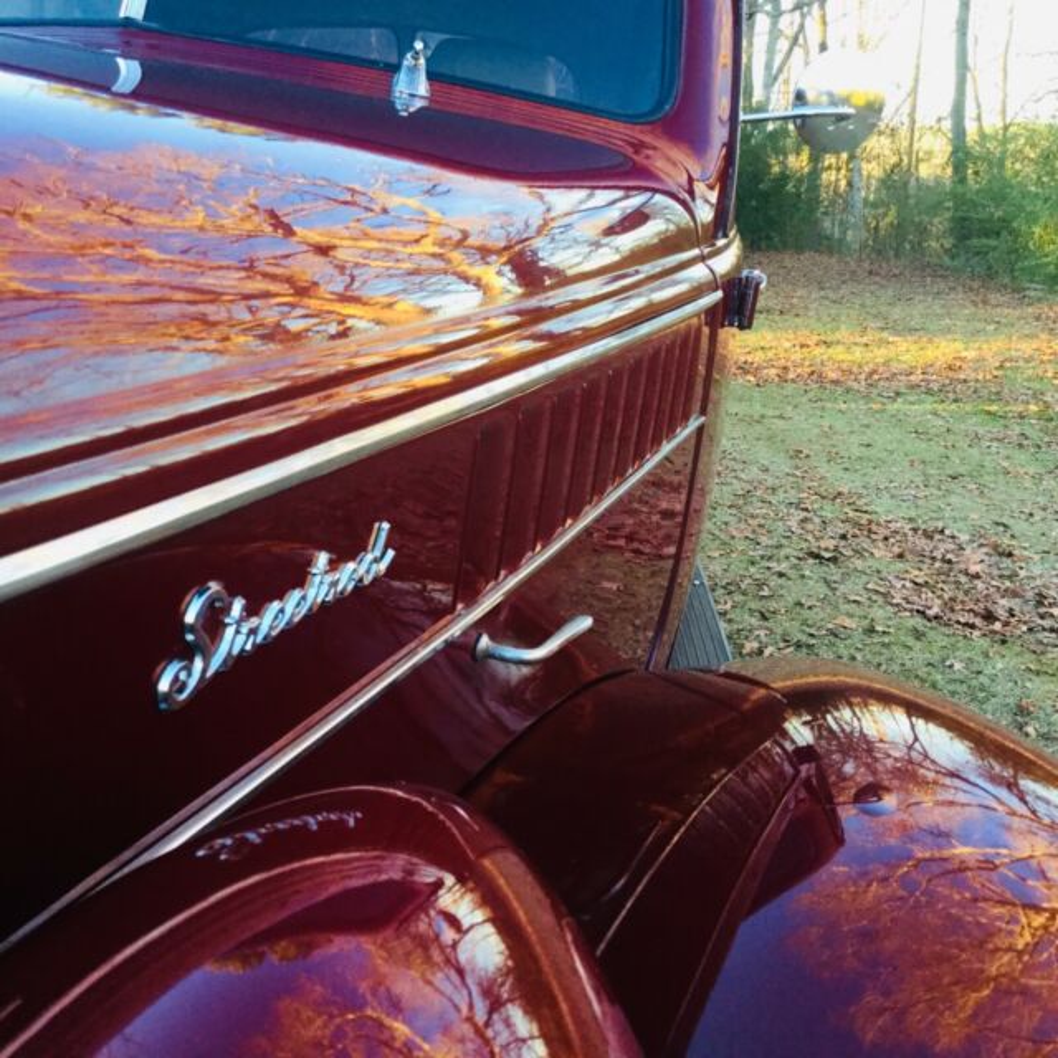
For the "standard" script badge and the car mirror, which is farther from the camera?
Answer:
car mirror
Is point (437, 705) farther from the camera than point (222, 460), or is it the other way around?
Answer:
point (437, 705)
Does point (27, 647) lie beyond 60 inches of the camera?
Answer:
no
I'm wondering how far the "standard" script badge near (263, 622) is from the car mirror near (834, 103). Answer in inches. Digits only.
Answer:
50
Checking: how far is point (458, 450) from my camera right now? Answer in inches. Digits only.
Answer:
44
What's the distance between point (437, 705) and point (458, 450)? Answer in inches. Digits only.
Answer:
7
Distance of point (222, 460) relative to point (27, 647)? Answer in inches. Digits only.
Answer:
5
